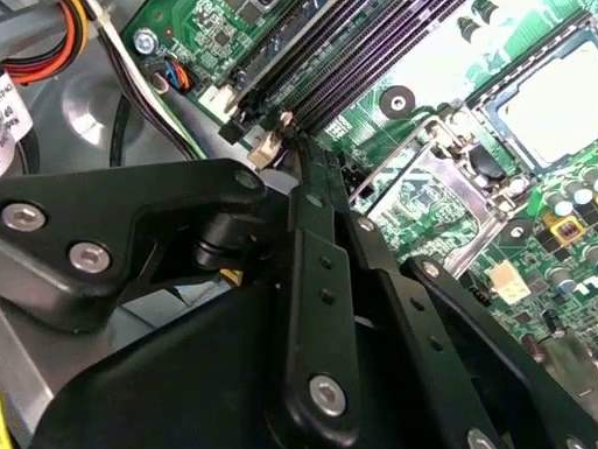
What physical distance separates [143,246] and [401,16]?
10.1cm

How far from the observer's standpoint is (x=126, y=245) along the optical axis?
7.6 centimetres

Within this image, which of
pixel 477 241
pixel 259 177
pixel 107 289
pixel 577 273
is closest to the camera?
pixel 107 289

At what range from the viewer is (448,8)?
0.442ft

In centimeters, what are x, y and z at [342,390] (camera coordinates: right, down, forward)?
(0.6, 2.4, 6.7)

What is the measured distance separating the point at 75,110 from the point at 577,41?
17.3 cm

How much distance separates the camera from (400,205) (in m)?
0.181

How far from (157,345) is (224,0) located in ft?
0.363

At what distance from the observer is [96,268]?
2.70 inches

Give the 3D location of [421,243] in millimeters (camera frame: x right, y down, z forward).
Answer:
(50, 7, 191)

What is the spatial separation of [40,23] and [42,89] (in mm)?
56

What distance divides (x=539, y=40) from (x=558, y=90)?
0.056 feet

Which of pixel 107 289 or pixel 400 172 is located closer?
pixel 107 289

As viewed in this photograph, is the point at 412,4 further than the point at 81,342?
Yes

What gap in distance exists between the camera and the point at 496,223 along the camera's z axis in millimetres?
178

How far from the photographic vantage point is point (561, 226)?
0.179 meters

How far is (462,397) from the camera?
7.8 cm

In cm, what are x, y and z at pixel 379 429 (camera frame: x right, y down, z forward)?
(1.2, 3.1, 7.3)

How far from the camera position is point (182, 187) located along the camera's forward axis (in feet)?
0.322

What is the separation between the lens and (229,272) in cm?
12.0

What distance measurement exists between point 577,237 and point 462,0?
0.103 meters

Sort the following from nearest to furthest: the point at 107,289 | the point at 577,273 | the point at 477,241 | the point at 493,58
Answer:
1. the point at 107,289
2. the point at 493,58
3. the point at 477,241
4. the point at 577,273

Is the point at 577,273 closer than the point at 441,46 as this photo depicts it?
No
